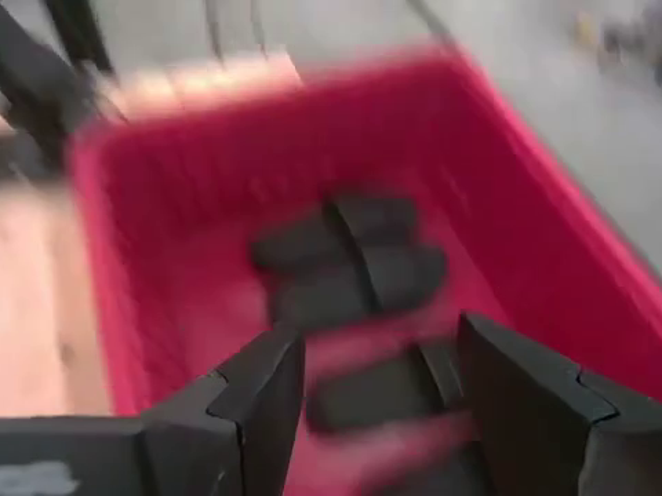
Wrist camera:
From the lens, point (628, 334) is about 40 cm away.
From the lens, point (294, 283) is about 57 cm away.
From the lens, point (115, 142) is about 45 cm away.
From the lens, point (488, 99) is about 50 cm away.
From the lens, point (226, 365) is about 7 cm away.
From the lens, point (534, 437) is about 7 cm away.
